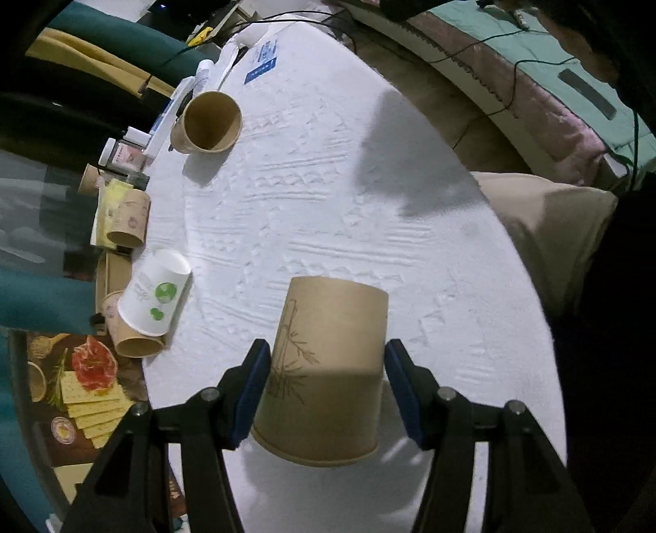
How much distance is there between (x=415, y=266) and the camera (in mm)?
141

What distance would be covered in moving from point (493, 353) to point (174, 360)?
316mm

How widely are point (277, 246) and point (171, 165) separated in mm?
298

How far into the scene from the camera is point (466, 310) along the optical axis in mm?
123

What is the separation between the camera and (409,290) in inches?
5.55

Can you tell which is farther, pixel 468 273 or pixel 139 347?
pixel 139 347

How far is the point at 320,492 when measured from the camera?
14.8 cm

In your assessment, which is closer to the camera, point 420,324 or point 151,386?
point 420,324

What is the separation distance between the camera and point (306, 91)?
0.20m

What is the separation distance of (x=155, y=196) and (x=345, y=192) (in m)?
0.36

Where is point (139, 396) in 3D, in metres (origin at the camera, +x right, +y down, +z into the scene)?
(-0.293, 0.185, 0.286)

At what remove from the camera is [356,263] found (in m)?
0.16

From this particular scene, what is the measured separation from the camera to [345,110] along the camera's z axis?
176mm

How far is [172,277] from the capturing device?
0.22 metres

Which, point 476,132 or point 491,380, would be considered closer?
point 491,380

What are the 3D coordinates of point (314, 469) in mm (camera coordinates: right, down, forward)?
(-8, 145, 154)

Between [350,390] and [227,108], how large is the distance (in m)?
0.30

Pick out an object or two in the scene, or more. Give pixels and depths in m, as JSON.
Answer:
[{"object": "bamboo line drawing", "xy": [294, 372], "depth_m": 0.099}, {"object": "white-clothed bench", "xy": [336, 197], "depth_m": 0.171}]
